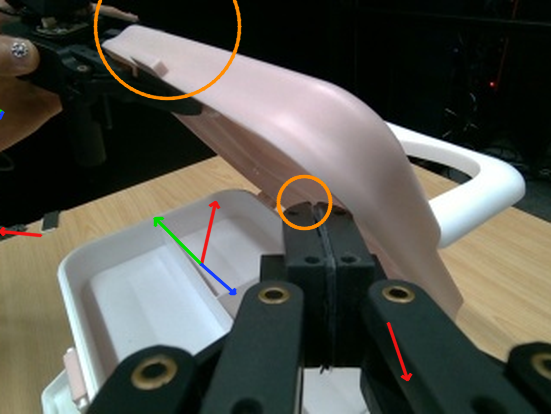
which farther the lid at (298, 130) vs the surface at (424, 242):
the surface at (424, 242)
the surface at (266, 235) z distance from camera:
31cm
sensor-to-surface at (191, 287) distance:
27cm
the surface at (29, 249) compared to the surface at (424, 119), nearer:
the surface at (29, 249)
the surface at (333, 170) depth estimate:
9cm
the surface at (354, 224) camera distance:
9cm
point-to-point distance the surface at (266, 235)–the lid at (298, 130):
22cm
